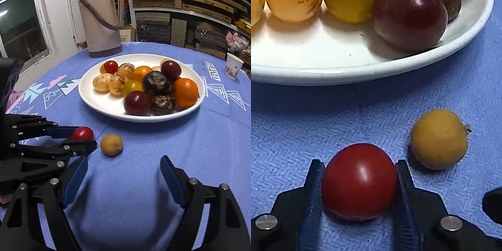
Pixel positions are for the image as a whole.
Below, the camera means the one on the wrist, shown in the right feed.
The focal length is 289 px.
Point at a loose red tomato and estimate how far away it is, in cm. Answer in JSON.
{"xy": [359, 182], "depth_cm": 10.2}
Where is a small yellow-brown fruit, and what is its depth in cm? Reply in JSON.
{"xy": [439, 138], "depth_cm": 12.1}
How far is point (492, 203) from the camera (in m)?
0.09
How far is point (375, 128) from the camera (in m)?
0.14
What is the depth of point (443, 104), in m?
0.16
